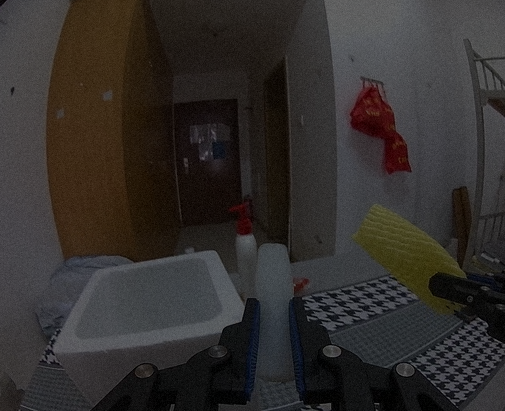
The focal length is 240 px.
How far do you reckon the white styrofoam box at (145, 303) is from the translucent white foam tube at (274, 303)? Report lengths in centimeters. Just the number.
24.3
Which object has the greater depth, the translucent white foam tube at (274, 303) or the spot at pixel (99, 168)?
spot at pixel (99, 168)
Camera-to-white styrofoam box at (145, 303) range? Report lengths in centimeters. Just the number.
28.7
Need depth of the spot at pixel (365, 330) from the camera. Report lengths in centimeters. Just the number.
33.2
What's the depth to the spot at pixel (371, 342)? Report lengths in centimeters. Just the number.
30.2
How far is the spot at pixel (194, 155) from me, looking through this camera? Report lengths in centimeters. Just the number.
372.4
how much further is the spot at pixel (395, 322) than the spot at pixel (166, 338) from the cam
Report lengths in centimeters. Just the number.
18.6
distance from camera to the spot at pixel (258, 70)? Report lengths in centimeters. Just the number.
300.1
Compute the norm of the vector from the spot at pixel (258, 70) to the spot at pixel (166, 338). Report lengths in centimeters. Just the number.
347.1
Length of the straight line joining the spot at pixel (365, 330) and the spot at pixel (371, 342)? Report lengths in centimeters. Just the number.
3.1
